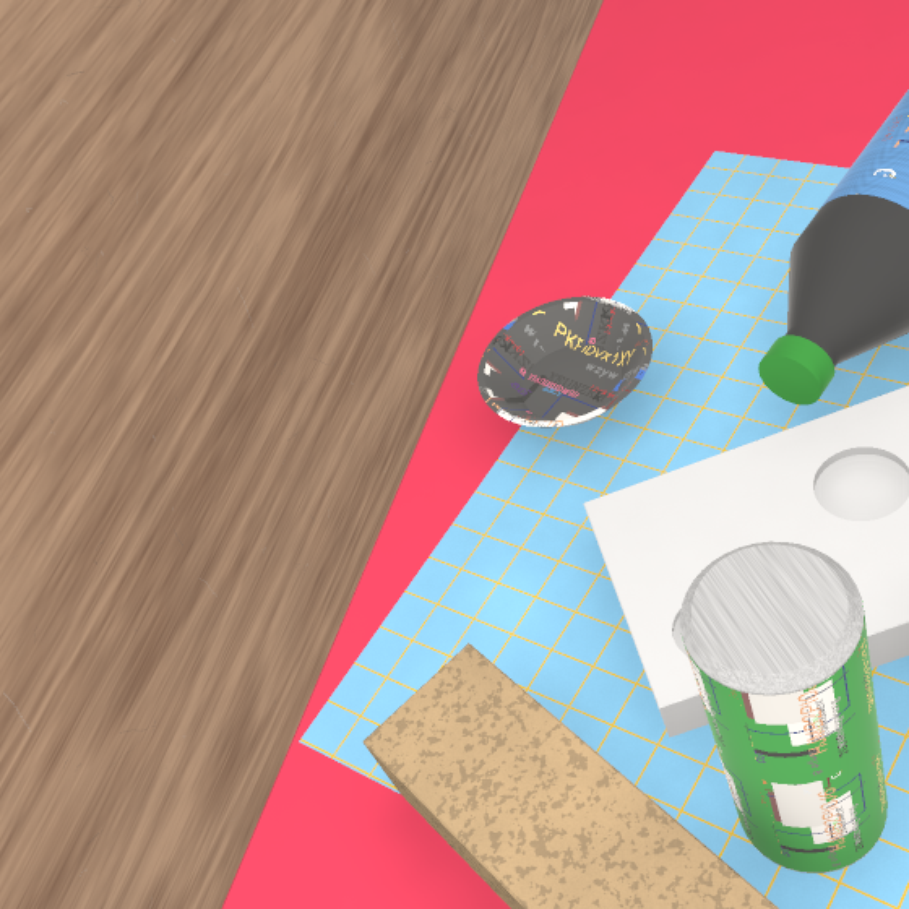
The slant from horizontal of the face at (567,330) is 47 degrees.
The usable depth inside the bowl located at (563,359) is 0.017 metres.
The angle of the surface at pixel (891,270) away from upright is 39 degrees.
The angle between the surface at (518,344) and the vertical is 42 degrees.
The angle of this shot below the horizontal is 45 degrees.
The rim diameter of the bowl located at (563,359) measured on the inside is 0.081 metres.
